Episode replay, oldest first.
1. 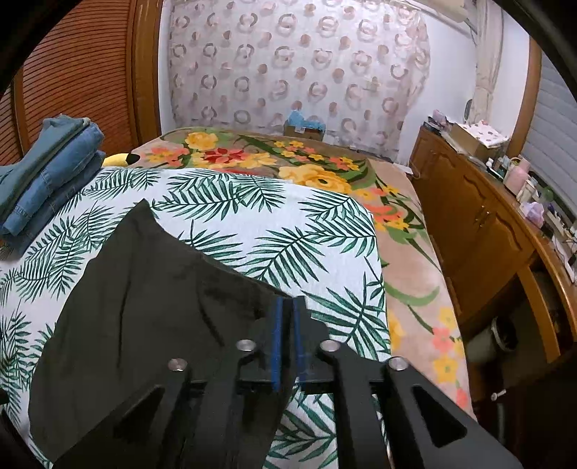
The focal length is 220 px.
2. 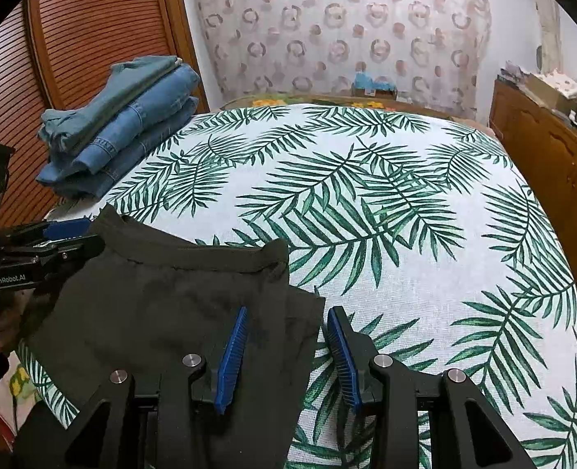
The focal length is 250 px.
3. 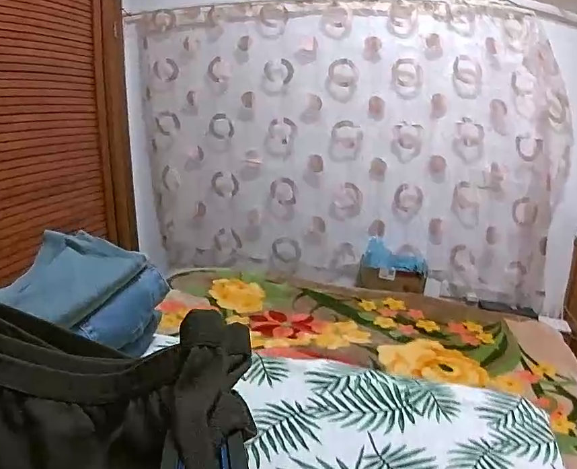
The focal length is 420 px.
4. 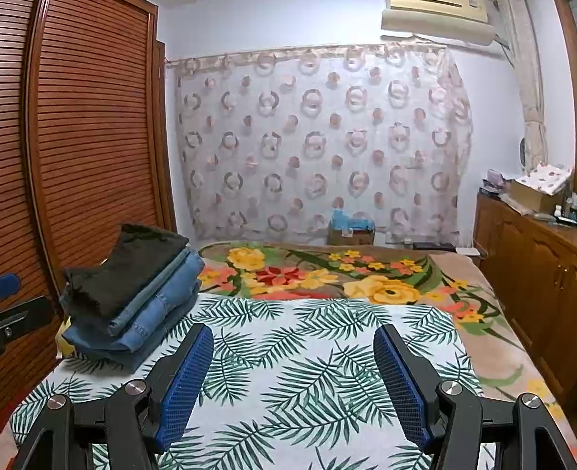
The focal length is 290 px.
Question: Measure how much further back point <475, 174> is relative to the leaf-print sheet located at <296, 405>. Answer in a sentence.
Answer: The range offset of point <475, 174> beyond the leaf-print sheet located at <296, 405> is 1.504 m.

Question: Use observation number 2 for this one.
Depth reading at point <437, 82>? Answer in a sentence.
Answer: Looking through the camera, point <437, 82> is about 1.380 m away.

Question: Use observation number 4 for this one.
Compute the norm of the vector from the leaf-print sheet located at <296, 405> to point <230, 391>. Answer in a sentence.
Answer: The distance from the leaf-print sheet located at <296, 405> to point <230, 391> is 0.088 m.

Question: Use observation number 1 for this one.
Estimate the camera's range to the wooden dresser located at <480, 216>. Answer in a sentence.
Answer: Relative to the camera, the wooden dresser located at <480, 216> sits at a depth of 0.864 m.

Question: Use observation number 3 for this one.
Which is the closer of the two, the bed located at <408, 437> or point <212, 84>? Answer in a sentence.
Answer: Comparing the bed located at <408, 437> and point <212, 84>, the smaller distance from the camera belongs to the bed located at <408, 437>.

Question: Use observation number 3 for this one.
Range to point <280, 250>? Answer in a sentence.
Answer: The distance between the camera and point <280, 250> comes out to 2.194 m.

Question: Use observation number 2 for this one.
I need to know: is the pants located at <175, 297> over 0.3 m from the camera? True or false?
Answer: false

